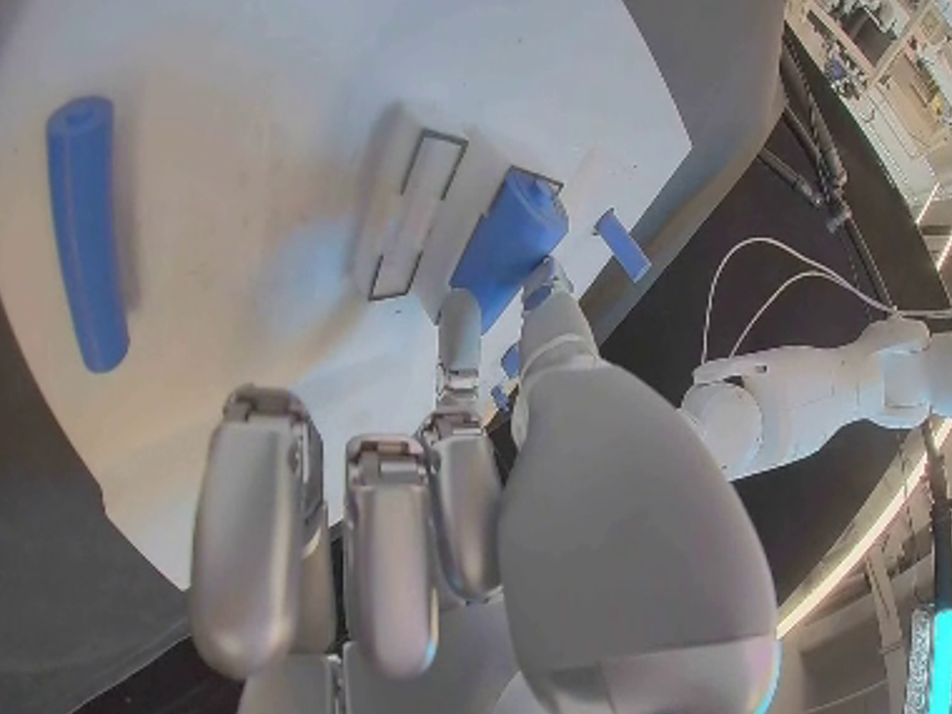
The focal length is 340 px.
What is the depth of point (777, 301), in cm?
53.8
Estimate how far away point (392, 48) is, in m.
0.065
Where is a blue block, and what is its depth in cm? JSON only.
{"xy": [527, 219], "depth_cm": 11.3}
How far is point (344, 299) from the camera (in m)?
0.121
